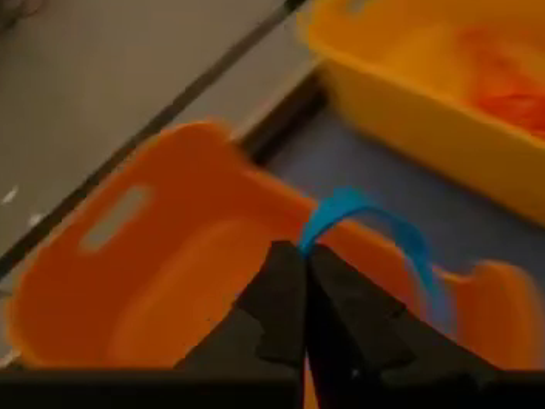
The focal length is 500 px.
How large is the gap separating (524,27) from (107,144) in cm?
157.6

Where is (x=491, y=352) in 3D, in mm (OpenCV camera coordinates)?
(82, 55, 189)

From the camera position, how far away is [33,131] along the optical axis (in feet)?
6.103

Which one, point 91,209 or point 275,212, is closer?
point 91,209

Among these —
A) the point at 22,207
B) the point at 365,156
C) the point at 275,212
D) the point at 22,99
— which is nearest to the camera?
the point at 275,212

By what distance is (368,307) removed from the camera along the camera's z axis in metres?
0.076

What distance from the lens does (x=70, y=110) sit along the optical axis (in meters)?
1.874

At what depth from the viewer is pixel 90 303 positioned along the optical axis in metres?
0.274

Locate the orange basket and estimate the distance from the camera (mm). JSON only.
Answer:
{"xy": [152, 272], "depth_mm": 304}

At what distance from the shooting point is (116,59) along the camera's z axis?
1975 millimetres

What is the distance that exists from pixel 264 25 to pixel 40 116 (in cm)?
93.0

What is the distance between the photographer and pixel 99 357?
0.276 m

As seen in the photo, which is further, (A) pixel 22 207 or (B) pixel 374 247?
(A) pixel 22 207

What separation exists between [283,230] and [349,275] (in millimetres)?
209

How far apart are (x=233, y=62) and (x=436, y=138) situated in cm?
159.9

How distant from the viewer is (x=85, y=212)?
256mm

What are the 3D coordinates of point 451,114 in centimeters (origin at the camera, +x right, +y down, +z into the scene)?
(8.6, -4.3, 24.1)

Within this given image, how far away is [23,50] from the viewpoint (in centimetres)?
220.1

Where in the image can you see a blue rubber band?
[374,235]
